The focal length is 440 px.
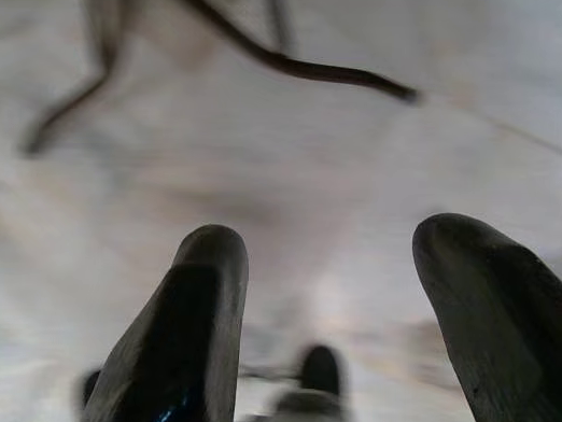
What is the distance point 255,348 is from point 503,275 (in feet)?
1.87

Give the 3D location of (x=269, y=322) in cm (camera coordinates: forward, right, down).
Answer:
(61.3, -1.6, 15.9)

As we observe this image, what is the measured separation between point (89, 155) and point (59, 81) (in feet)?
0.51

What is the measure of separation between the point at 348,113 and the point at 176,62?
0.997 feet

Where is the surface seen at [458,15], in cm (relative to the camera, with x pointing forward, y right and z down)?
(74.9, 30.2, -33.3)

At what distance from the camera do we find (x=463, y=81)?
723 mm

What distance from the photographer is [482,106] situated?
2.336ft

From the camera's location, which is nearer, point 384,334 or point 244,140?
point 384,334

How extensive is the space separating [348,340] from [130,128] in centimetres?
48.4

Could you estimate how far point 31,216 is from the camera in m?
0.71

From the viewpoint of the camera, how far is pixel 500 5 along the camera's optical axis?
75.1 cm

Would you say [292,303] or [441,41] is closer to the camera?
[292,303]

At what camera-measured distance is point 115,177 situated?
709 millimetres

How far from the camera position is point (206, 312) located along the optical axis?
0.206 ft

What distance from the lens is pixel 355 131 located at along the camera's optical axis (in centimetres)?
70.5

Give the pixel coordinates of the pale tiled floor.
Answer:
[257, 165]

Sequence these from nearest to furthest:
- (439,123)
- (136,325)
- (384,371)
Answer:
(136,325)
(384,371)
(439,123)

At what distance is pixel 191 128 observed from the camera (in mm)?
718
